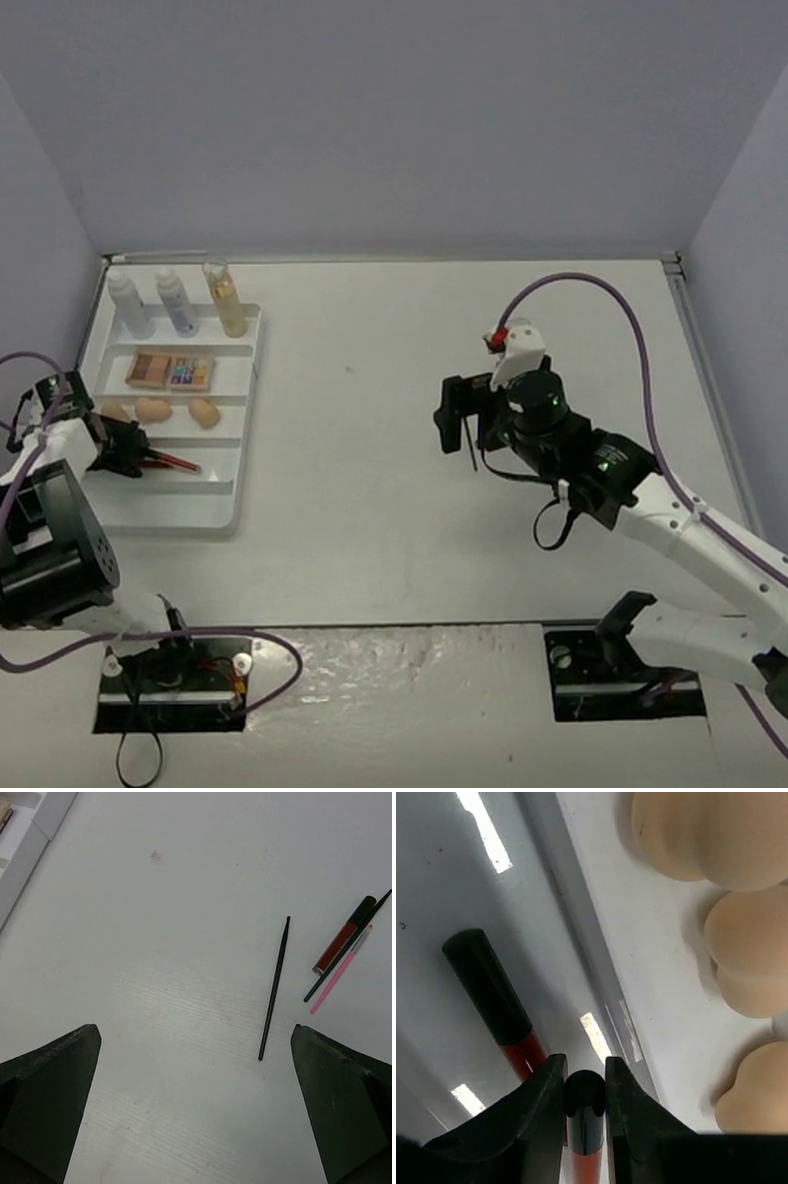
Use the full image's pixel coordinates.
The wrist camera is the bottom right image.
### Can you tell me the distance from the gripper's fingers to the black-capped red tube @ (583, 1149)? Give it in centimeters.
3.1 centimeters

